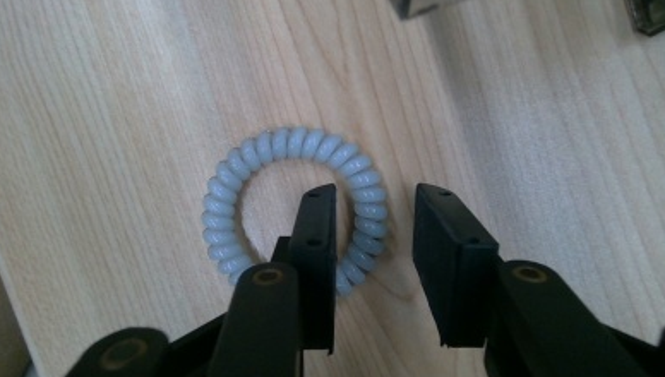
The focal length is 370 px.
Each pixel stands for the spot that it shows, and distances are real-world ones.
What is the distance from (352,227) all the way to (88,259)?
0.082m

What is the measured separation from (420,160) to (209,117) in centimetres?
6.4

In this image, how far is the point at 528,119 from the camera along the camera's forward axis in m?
0.106

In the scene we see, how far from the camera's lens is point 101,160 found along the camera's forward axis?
11.4 centimetres

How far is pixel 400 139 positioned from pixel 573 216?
5.6cm

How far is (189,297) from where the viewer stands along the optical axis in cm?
11.5

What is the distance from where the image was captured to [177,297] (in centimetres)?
11.5

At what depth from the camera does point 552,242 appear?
10.8 cm

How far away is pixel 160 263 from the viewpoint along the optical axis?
11.5 centimetres

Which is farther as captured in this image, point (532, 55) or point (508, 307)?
point (532, 55)

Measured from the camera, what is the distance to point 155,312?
11.6 centimetres

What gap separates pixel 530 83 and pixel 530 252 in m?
0.050

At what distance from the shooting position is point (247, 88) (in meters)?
0.111

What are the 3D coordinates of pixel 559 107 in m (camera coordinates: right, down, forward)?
(0.066, -0.024, 0.106)

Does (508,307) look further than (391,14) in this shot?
No

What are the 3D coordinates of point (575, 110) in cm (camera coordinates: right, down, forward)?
(7.1, -2.3, 10.5)

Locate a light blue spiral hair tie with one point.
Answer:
(276, 158)
